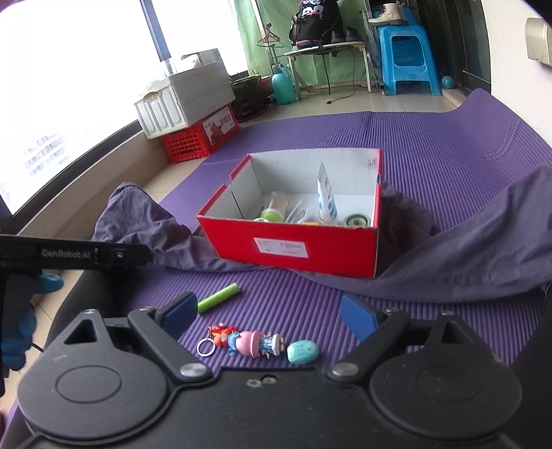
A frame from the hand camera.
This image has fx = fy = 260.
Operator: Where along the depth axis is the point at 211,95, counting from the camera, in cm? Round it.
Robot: 104 centimeters
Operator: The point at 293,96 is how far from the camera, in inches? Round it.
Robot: 60 inches
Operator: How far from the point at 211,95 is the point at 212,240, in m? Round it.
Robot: 0.89 meters
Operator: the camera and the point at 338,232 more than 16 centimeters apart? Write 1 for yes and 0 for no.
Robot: 1
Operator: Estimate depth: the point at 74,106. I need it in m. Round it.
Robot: 0.74 meters
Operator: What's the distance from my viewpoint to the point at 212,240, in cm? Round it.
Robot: 45 centimeters
